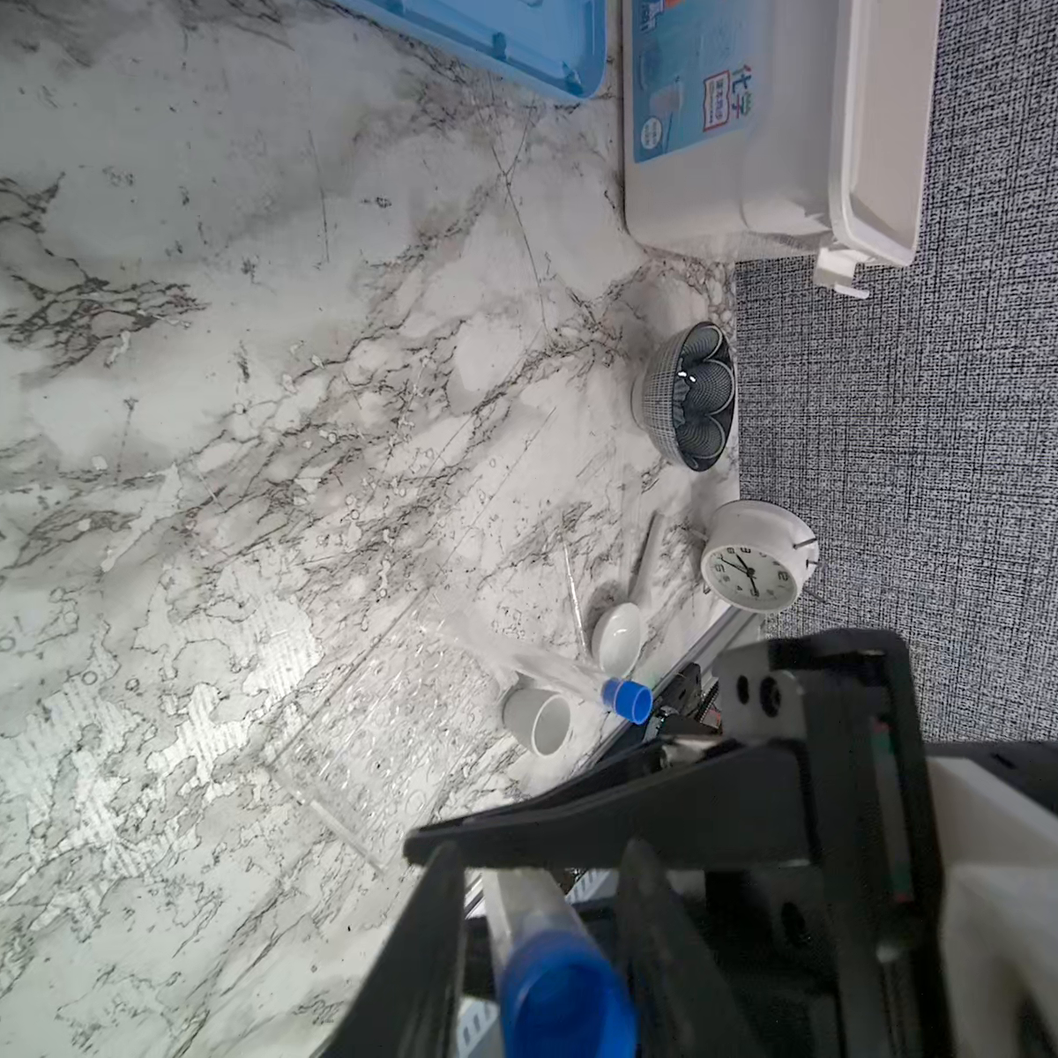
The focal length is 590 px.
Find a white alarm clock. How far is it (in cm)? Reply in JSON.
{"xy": [753, 567], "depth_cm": 60.2}
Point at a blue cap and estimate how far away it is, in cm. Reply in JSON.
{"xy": [561, 998], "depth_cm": 7.3}
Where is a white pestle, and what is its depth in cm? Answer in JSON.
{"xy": [648, 559], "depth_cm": 55.2}
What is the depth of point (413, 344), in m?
0.339
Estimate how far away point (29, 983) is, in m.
0.238
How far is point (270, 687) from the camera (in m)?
0.300
